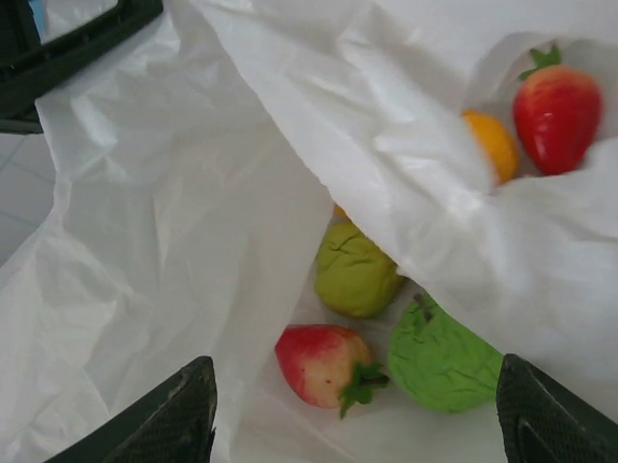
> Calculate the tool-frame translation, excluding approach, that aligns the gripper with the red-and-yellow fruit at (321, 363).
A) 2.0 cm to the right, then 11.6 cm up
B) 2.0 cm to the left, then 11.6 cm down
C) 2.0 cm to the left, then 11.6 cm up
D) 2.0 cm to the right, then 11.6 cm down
B) 2.0 cm to the left, then 11.6 cm down
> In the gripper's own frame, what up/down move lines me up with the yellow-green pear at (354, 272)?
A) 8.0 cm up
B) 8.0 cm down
B) 8.0 cm down
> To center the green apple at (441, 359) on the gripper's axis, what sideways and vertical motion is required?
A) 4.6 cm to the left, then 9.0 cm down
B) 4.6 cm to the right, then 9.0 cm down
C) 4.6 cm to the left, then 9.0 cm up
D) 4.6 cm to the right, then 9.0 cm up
B) 4.6 cm to the right, then 9.0 cm down
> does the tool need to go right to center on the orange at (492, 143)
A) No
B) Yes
B) Yes
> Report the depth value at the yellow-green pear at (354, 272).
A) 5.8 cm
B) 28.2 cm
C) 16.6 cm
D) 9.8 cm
B) 28.2 cm
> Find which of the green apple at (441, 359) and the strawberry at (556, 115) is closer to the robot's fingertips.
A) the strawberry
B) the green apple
B) the green apple
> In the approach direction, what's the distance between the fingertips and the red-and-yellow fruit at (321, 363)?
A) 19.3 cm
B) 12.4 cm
B) 12.4 cm
